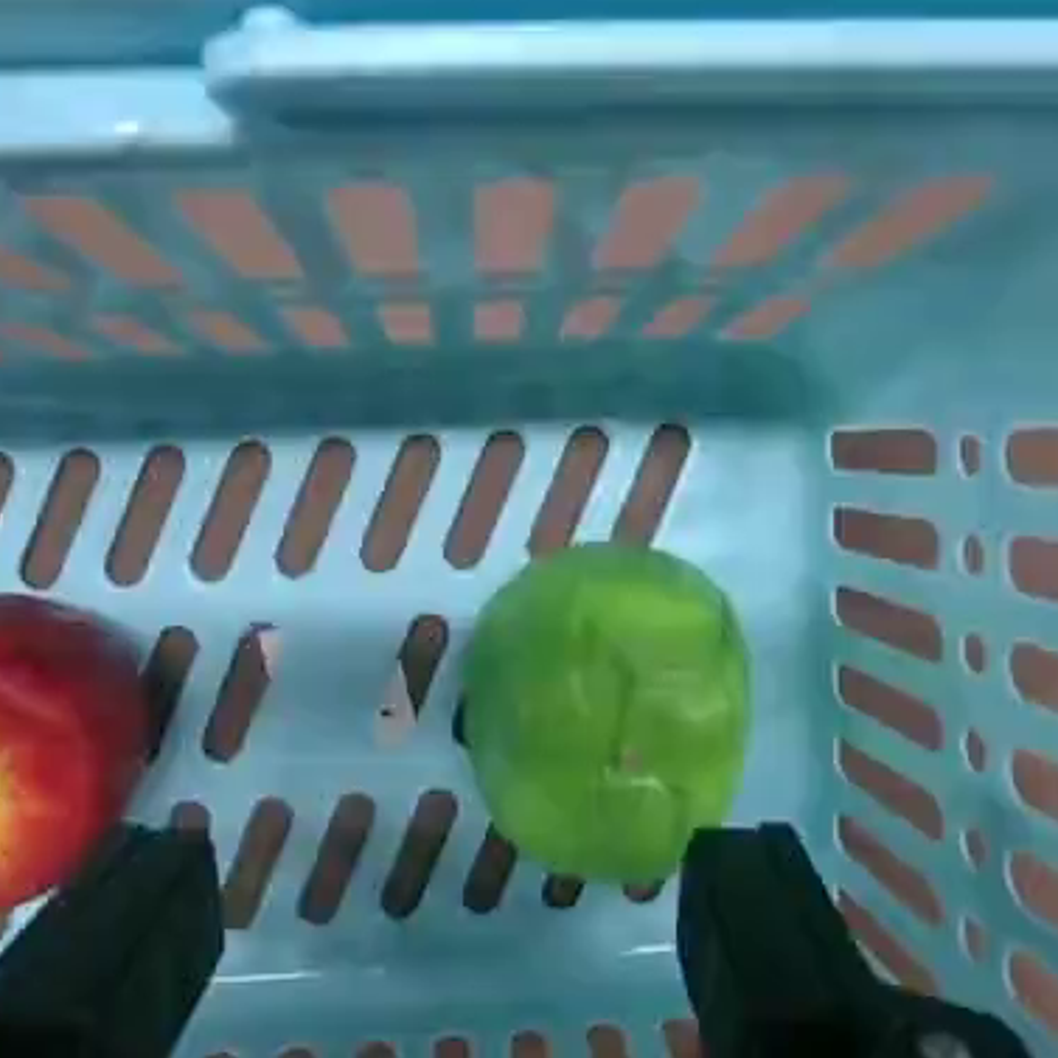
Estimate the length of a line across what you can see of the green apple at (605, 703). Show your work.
Actual size ≈ 7.2 cm
Opposite edges: (569, 878), (639, 546)
Size in pixels = √((639 - 569)² + (878 - 546)²) = 339 px
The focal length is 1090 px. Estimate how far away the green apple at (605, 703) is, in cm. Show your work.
Distance from the camera = focal length · actual size / size in pixels = 1090 · 7.2 / 339 = 23.2 cm
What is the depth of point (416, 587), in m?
0.28
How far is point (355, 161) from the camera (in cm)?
12.3
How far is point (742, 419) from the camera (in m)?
0.28
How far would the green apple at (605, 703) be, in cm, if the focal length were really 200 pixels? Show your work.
Distance from the camera = focal length · actual size / size in pixels = 200 · 7.2 / 339 = 4.2 cm
